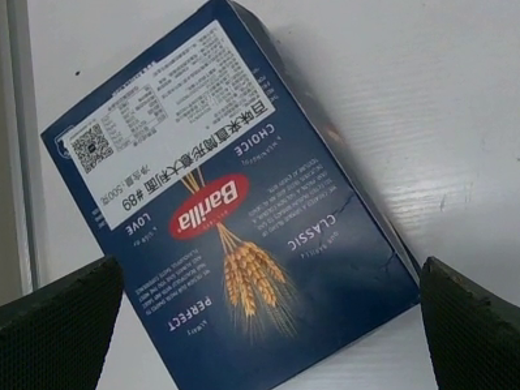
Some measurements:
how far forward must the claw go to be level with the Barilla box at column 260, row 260 6.2 centimeters
